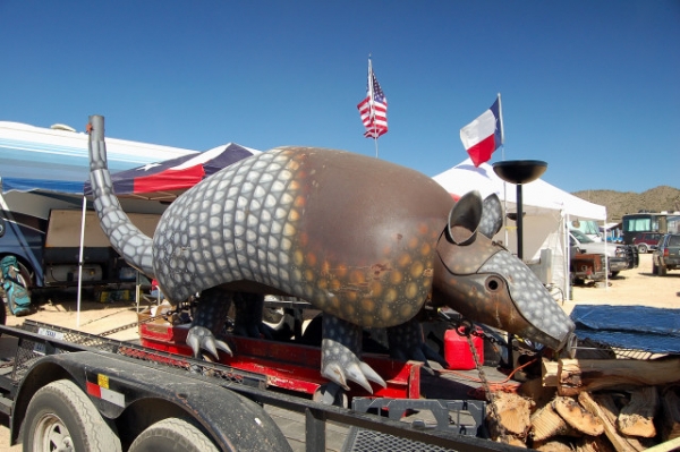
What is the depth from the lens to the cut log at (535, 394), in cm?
314.8
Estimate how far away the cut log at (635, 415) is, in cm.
251.6
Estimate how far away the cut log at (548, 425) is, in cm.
265.5
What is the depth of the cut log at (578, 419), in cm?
259.2
